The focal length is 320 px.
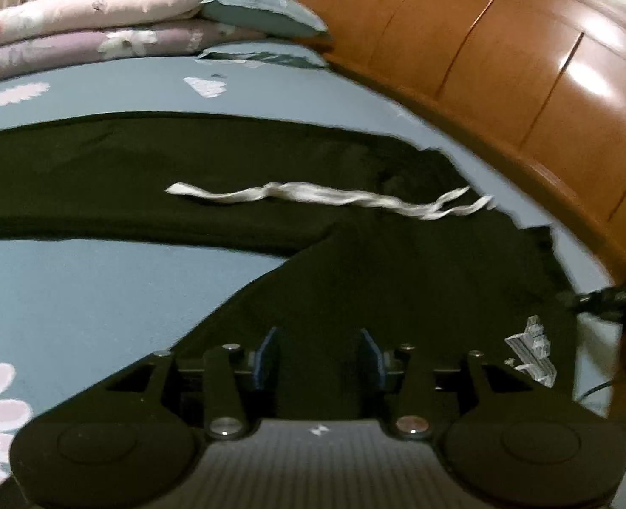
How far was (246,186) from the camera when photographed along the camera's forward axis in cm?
27.4

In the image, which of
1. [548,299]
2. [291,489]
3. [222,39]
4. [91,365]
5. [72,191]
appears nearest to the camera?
[291,489]

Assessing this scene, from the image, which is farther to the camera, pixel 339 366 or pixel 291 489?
pixel 339 366

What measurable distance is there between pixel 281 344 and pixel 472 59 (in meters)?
0.791

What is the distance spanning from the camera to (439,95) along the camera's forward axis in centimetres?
68.6

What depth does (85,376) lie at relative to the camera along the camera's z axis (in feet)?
0.411

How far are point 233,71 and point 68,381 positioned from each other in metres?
0.707

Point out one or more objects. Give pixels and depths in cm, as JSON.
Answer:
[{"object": "bed", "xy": [110, 302], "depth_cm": 16.2}, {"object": "pale drawstring", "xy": [323, 196], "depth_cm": 28.6}]

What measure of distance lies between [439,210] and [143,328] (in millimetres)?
304

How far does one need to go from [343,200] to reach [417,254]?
0.084m

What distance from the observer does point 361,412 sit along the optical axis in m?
0.141

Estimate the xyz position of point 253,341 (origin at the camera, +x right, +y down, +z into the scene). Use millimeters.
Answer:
(-30, 44, 154)

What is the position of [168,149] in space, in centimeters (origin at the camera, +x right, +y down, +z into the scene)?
(-14.9, -10.8, 29.0)

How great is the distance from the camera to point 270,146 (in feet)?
1.134

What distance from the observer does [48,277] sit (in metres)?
0.155

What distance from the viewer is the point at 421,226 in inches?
11.74

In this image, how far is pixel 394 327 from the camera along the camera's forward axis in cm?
19.5

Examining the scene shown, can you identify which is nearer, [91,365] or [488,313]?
[91,365]
